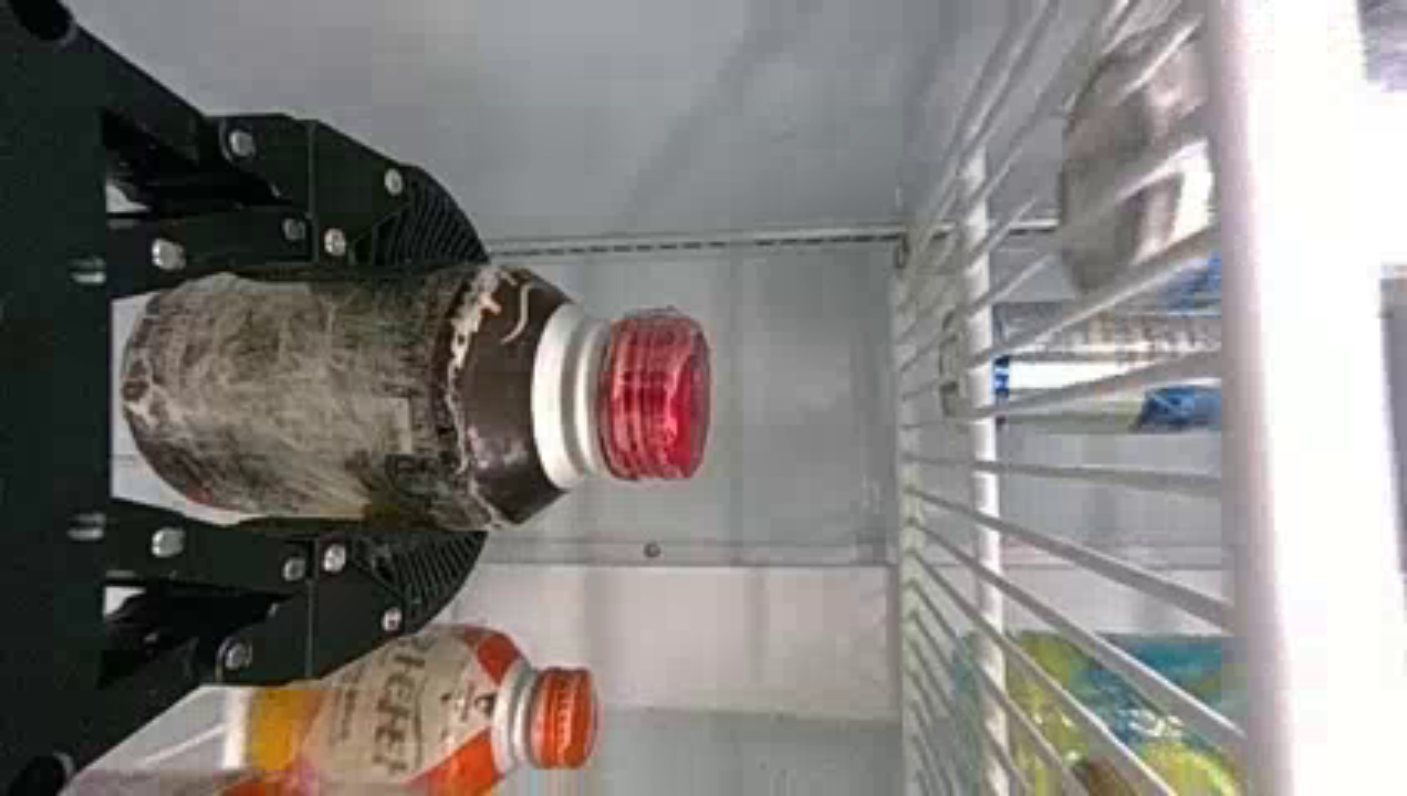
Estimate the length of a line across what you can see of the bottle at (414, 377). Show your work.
True size ~ 4.9 cm
Endpoints: (414, 276), (414, 519)
Size in pixels = 519 - 276 = 243 px
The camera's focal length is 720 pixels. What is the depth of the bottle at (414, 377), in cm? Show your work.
Depth = focal length * true size / size in pixels = 720 * 4.9 / 243 = 14.5 cm
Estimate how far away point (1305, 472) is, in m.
0.078
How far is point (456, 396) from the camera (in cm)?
13.4
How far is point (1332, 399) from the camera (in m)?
0.078
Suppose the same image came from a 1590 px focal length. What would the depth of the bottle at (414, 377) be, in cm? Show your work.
Depth = focal length * true size / size in pixels = 1590 * 4.9 / 243 = 32.1 cm
